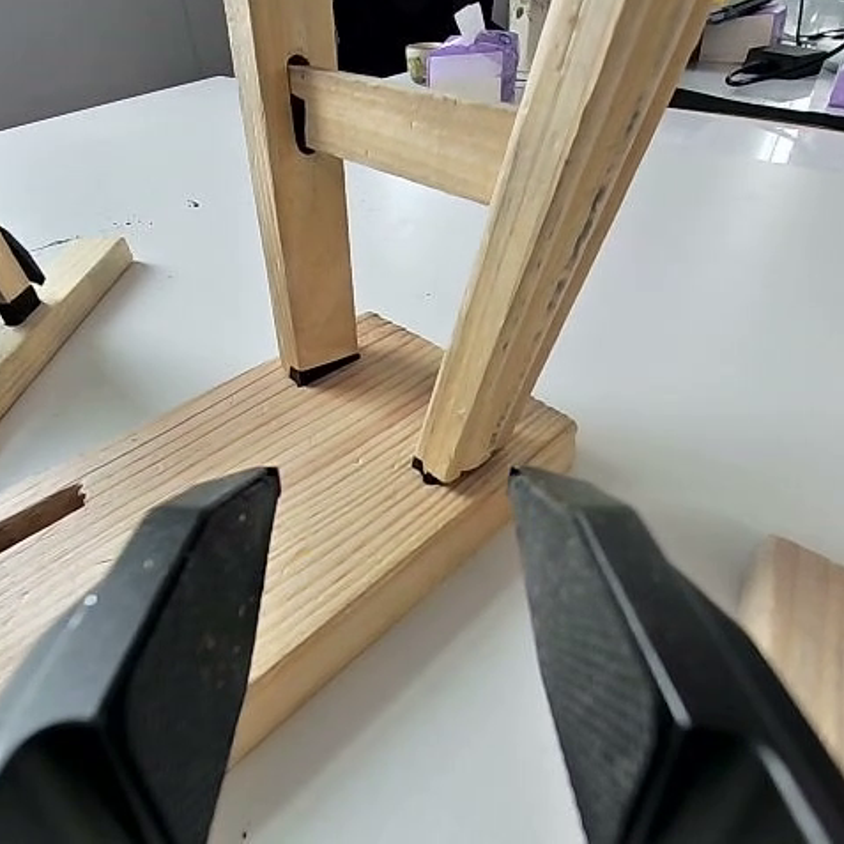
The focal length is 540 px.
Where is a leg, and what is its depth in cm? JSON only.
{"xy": [275, 29], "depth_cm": 17.1}
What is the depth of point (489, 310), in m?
0.147
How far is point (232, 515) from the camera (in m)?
0.080
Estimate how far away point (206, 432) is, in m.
0.216
